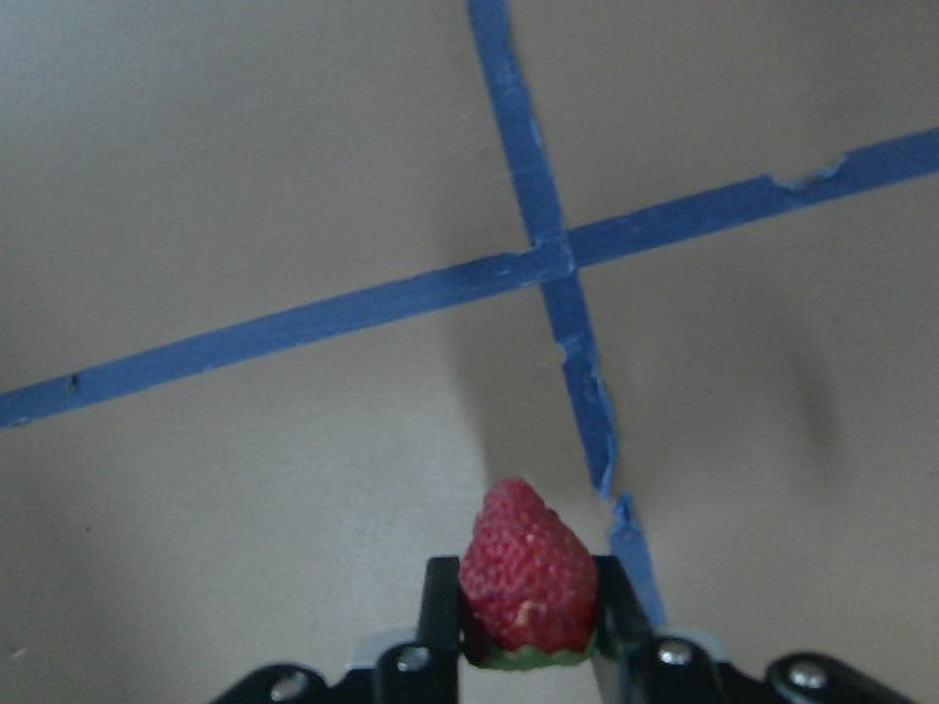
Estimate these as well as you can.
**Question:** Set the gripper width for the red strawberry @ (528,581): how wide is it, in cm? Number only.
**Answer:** 2.9

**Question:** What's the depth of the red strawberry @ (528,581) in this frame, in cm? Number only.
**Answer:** 13.6

